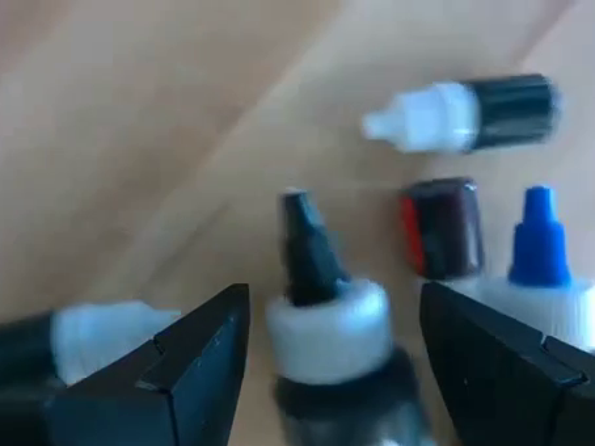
> Ignoring left-right and up-down, how far ahead of the fingers along the approach axis is the white-capped dark bottle?
1.1 cm
> Operator question: how far should I jog the arm left/right and up/down to center on the white-capped dark bottle?
right 2.7 cm; up 4.8 cm
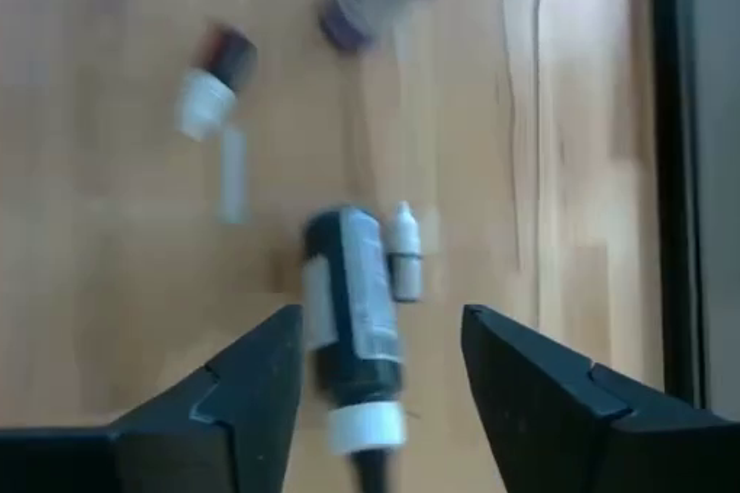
> Ignoring left-right and up-down, how far ahead of the fingers along the approach axis is the dark bottle at pixel <354, 328>?
5.8 cm
